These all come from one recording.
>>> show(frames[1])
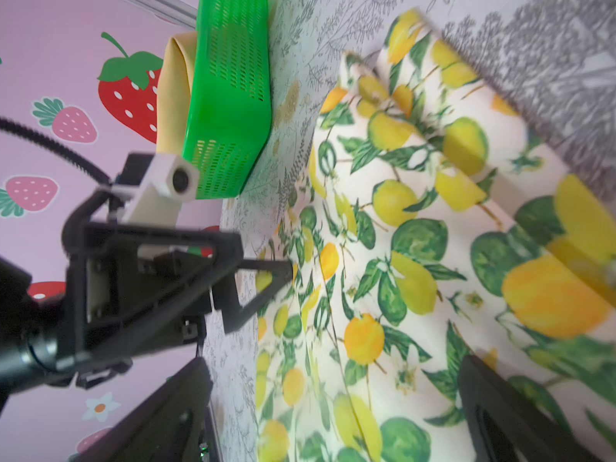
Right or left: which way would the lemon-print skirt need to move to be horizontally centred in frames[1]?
left
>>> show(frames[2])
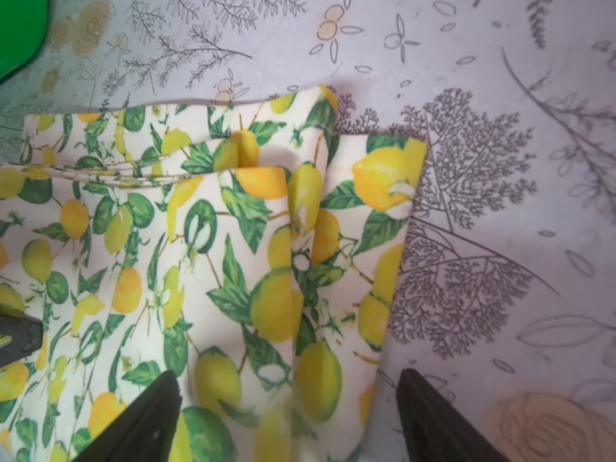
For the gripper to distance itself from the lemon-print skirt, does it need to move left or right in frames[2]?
right
